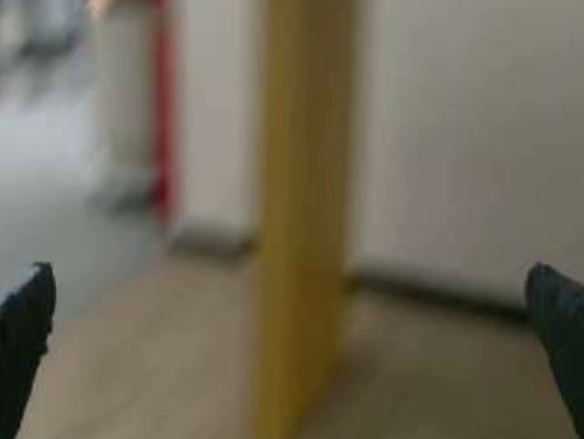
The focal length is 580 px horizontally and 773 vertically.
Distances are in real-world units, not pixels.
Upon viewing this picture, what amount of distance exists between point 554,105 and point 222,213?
0.78 metres

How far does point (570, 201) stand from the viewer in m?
1.17

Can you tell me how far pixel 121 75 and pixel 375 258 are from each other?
3.030 ft

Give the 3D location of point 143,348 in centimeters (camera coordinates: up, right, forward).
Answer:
(-19.5, -30.1, 114.3)

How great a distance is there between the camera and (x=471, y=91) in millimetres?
1213

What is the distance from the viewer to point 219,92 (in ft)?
4.75

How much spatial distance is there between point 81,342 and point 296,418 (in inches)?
19.45

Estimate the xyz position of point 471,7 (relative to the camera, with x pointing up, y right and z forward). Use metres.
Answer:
(0.307, 0.346, 1.188)

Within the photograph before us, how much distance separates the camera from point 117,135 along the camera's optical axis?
1830mm

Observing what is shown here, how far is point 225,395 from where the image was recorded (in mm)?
1002

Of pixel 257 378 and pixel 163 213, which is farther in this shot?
pixel 163 213

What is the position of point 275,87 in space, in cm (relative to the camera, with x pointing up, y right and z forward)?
(12.1, -2.2, 72.7)

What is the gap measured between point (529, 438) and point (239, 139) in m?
0.83

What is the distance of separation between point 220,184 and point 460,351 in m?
0.67

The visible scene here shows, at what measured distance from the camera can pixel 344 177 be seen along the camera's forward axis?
3.406ft

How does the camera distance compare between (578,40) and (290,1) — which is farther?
(578,40)

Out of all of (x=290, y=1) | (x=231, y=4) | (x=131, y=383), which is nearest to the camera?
(x=290, y=1)

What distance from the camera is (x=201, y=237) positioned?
61.36 inches

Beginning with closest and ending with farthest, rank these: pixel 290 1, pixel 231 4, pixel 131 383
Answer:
1. pixel 290 1
2. pixel 131 383
3. pixel 231 4

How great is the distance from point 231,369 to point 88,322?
37.1cm

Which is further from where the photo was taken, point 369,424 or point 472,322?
point 472,322

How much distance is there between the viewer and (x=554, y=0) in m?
1.13

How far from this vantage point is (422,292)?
1.32 metres
